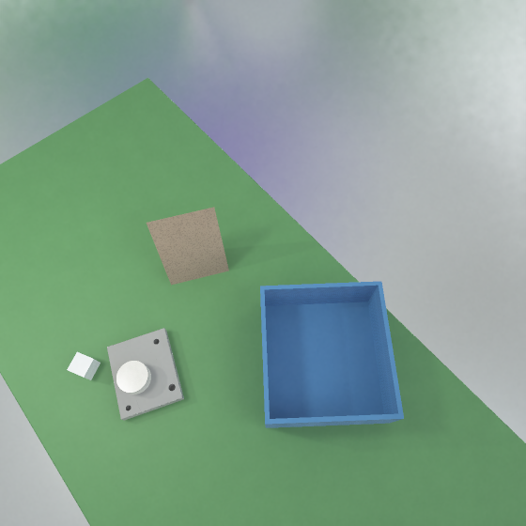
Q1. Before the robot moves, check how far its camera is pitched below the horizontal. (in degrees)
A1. 65

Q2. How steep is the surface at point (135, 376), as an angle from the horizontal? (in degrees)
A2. 0

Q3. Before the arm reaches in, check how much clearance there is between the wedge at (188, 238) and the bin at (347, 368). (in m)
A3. 0.079

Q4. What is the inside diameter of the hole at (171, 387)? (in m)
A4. 0.010

